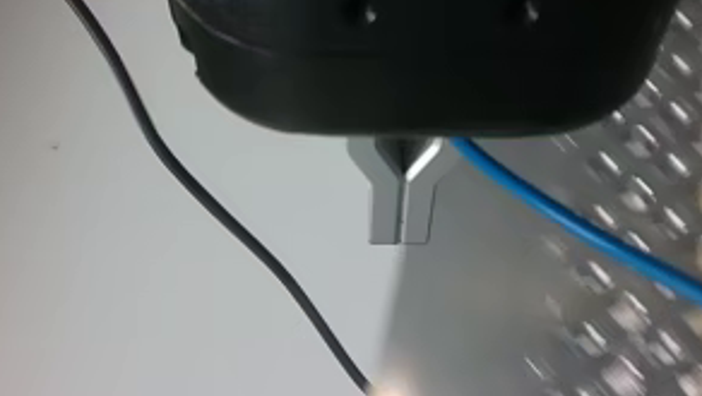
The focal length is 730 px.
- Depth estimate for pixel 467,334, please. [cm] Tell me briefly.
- The camera sees pixel 467,334 at a depth of 23 cm.
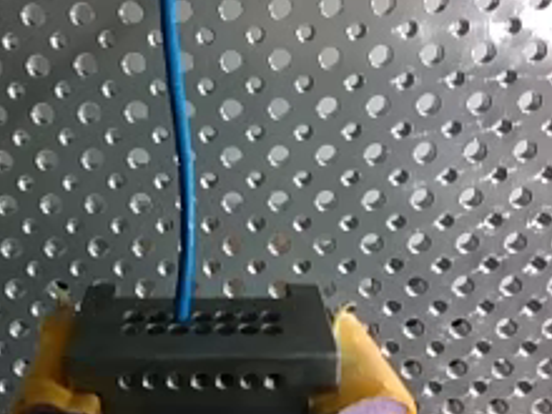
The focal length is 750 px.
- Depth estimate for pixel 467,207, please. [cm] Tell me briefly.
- The camera sees pixel 467,207 at a depth of 33 cm.
